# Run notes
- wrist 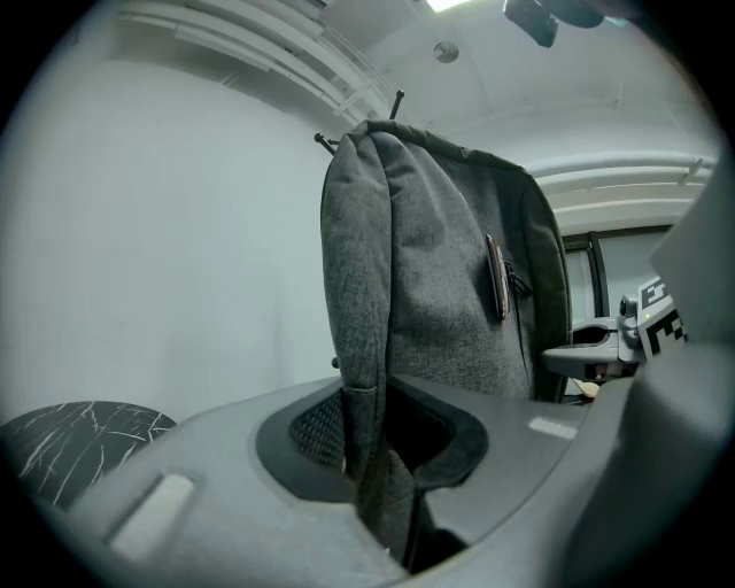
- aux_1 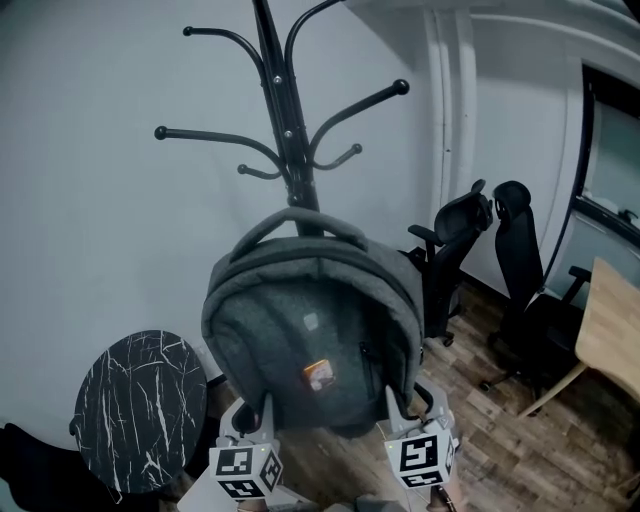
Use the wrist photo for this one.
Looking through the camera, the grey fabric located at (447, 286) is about 12 centimetres away.
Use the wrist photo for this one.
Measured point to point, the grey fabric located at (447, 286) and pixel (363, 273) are 7 centimetres apart.
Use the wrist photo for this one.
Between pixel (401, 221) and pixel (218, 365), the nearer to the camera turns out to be pixel (401, 221).
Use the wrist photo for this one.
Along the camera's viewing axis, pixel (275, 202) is 90 centimetres out.
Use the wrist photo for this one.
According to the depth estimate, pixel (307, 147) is 107 centimetres from the camera.
